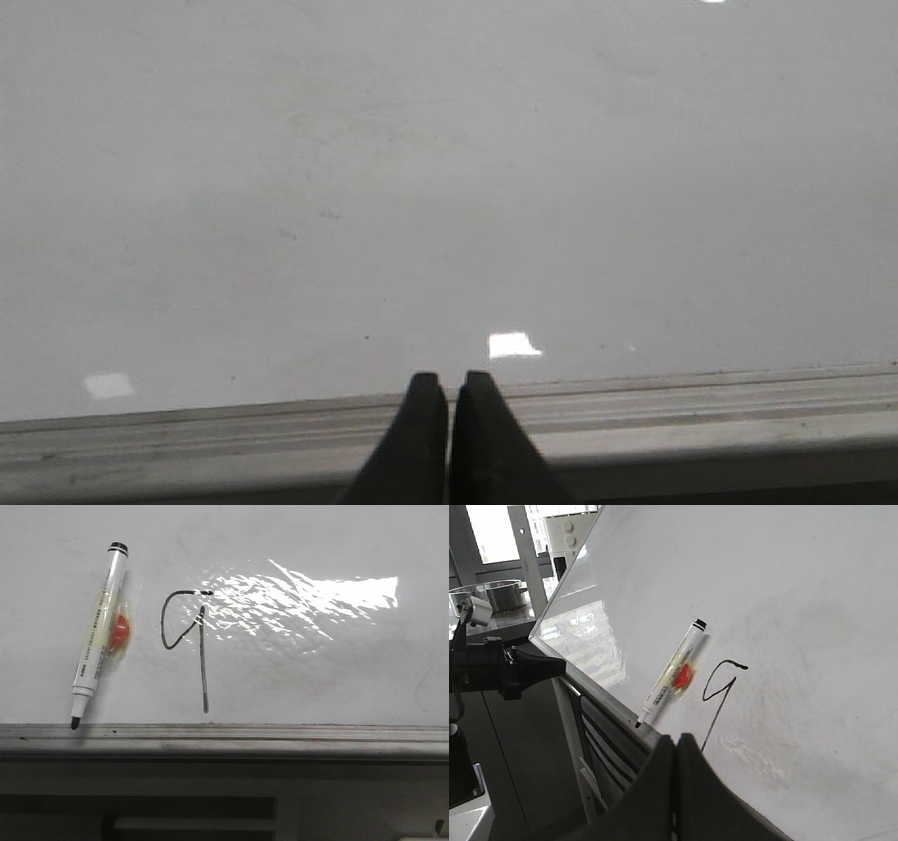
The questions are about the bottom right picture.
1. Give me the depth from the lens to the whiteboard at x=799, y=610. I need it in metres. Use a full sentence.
Judging by eye, the whiteboard at x=799, y=610 is 0.316 m from the camera.
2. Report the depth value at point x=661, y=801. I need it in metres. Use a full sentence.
The distance between the camera and point x=661, y=801 comes out to 0.074 m.
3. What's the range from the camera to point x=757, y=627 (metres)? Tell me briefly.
The camera sees point x=757, y=627 at a depth of 0.344 m.
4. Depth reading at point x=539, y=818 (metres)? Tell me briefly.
Point x=539, y=818 appears at a camera distance of 1.318 m.
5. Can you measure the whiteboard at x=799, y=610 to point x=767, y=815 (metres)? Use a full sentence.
Measured in 3D, the distance from the whiteboard at x=799, y=610 to point x=767, y=815 is 0.179 m.
